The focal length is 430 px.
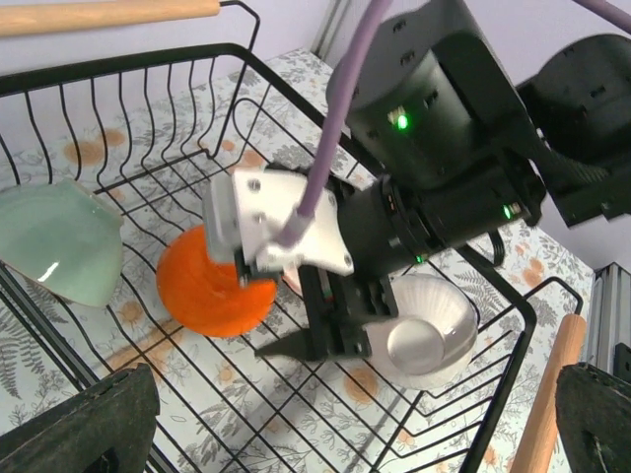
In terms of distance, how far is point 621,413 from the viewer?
68 millimetres

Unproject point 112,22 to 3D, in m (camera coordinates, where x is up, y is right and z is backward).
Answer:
(0.174, -0.164, -0.355)

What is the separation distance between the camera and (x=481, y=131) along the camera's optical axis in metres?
0.192

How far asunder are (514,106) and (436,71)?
41 mm

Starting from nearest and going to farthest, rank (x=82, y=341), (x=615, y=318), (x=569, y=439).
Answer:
(x=569, y=439), (x=82, y=341), (x=615, y=318)

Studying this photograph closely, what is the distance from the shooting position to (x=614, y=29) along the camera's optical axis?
61.1 cm

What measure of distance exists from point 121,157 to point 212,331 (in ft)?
0.838

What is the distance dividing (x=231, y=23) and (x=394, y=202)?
491 millimetres

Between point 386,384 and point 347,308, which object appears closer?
point 347,308

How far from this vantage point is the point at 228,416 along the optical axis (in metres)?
0.388

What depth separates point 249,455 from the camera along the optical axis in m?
0.375

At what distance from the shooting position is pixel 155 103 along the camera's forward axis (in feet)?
1.950

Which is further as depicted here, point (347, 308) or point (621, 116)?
point (347, 308)

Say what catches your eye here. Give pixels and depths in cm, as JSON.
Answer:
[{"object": "scalloped white bowl", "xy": [423, 330], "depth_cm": 38.6}, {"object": "pale mint-green bowl", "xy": [49, 241], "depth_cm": 31.3}]

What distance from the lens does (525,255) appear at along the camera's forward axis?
0.705m

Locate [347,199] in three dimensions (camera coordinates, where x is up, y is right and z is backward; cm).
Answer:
(2.3, 2.0, -26.5)

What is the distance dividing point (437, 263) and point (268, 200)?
43.8 cm

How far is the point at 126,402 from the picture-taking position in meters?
0.087
